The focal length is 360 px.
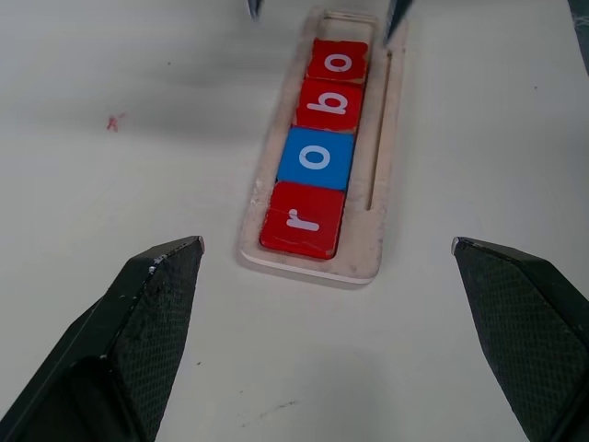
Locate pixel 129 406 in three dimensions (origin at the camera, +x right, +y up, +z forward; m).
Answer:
(-0.029, -0.032, 0.063)

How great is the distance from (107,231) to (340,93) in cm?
12.7

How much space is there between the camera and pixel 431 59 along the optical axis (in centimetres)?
20.2

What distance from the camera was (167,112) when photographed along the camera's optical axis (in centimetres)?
18.4

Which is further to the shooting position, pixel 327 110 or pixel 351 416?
pixel 327 110

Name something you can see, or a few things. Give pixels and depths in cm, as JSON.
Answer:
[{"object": "wooden tray", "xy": [382, 197], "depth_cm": 16.0}]

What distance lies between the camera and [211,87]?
0.19 meters

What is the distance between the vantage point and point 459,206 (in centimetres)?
16.2

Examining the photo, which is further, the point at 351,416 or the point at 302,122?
the point at 302,122

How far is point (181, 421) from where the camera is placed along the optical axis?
0.405 ft

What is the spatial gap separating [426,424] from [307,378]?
0.04 m

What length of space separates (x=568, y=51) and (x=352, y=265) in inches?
7.35

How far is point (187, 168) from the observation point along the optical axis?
0.17 metres

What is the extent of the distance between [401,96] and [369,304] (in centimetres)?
11.2

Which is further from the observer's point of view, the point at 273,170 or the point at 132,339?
the point at 273,170

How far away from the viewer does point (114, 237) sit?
155 mm

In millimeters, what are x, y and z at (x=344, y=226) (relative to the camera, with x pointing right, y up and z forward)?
(21, -2, 154)

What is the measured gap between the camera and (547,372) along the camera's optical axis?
0.214 ft
